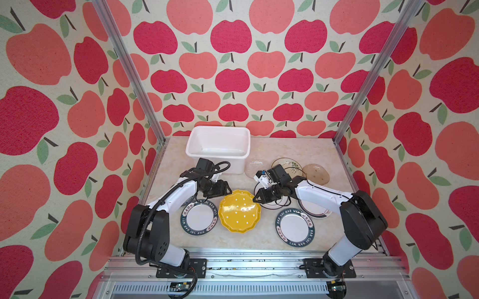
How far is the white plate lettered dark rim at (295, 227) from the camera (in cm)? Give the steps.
Opposite edges: (282, 240), (308, 214)
True size: about 18.0 cm
Size in pixels = sqrt((308 - 282)^2 + (240 - 214)^2) = 37 px
Focal length: about 180 px
Distance from the camera = focal length * true size / size in pixels = 180 * 18.0 / 37 = 87.6 cm
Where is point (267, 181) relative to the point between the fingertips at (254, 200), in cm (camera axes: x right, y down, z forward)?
5.7, -10.1, -4.9
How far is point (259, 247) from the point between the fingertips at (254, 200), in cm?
20.4
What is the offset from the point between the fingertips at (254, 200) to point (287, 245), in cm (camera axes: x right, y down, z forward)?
14.1, 18.4, -6.0
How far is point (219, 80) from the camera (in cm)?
96.6
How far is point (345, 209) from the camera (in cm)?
46.6
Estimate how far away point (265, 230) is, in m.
0.86
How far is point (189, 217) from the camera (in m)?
0.89
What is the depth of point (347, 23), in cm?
77.6
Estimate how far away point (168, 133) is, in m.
1.23
